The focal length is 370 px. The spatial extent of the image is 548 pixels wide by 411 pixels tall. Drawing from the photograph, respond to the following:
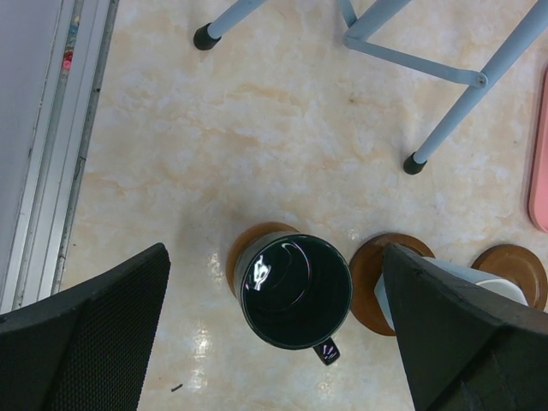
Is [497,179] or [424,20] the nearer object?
[424,20]

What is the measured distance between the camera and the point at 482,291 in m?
0.096

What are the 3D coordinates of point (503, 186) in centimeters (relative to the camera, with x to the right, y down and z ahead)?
(27.2, -2.3, 43.4)

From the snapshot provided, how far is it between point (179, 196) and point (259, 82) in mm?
136

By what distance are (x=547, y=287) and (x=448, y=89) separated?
0.881 feet

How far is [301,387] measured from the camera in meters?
0.381

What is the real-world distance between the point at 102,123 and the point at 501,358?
1.132 feet

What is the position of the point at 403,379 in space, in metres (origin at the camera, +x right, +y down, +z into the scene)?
(0.144, 0.194, 0.408)

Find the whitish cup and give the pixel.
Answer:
[462,276]

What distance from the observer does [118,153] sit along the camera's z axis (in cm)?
33.8

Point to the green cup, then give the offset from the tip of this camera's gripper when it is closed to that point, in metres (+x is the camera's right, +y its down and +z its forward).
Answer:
(295,291), offset (0.021, 0.065, 0.213)

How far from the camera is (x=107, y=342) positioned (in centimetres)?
9.4

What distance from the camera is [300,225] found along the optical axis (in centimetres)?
37.7

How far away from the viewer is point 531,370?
2.48 inches

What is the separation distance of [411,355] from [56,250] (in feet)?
1.060

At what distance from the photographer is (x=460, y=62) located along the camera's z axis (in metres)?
0.417

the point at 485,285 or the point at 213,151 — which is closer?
the point at 485,285

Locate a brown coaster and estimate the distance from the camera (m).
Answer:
(367, 270), 0.383 m

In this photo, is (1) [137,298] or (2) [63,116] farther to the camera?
(2) [63,116]

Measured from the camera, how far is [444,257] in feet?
1.368

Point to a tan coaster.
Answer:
(237, 249)
